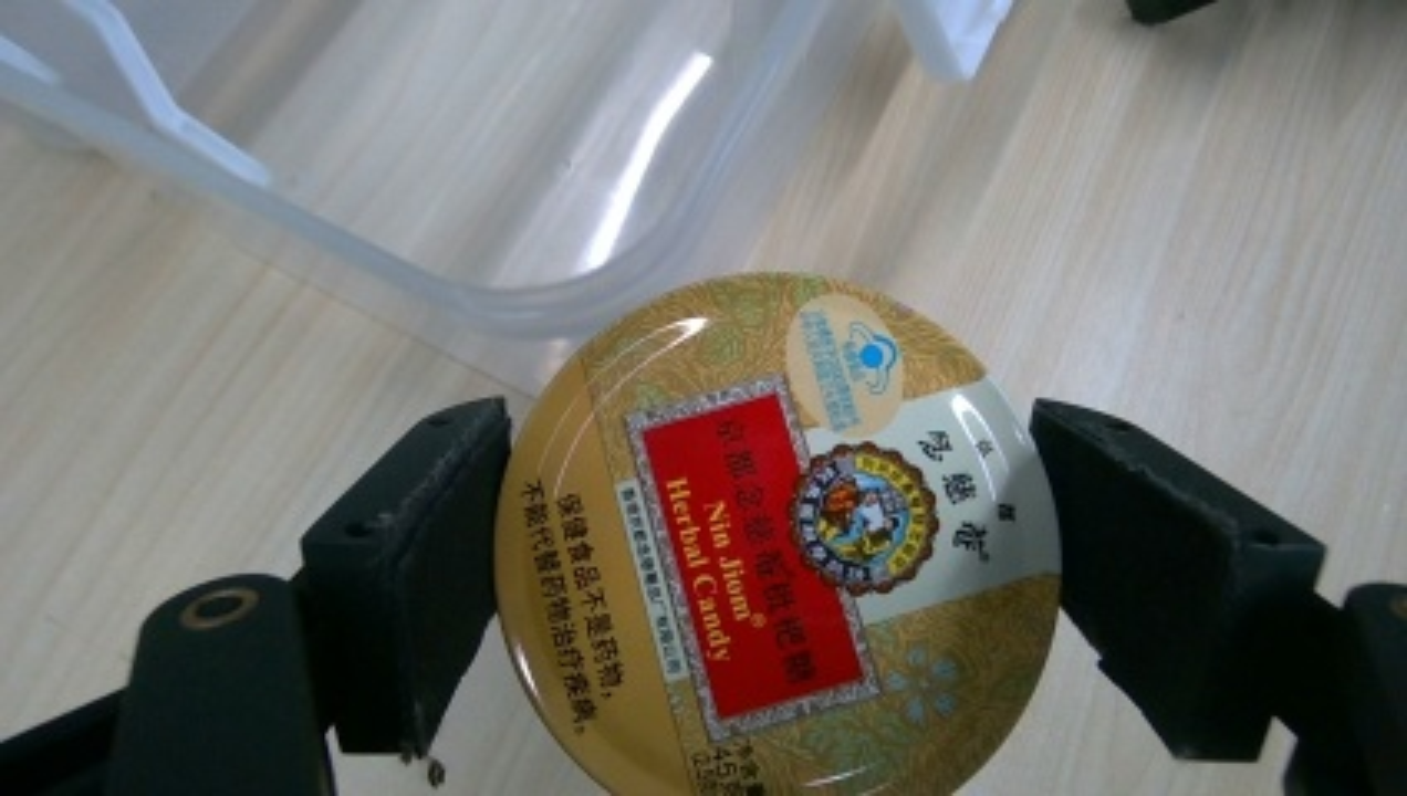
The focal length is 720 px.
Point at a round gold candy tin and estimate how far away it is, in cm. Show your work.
Pixel: (778, 552)
Opposite edges: (499, 535), (1056, 535)
Size in pixels = 1056 - 499 = 557 px
Actual size ~ 6.5 cm
Depth = focal length * actual size / size in pixels = 720 * 6.5 / 557 = 8.4 cm
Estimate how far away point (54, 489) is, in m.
0.219
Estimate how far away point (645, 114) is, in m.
0.252
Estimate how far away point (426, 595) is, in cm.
6.9
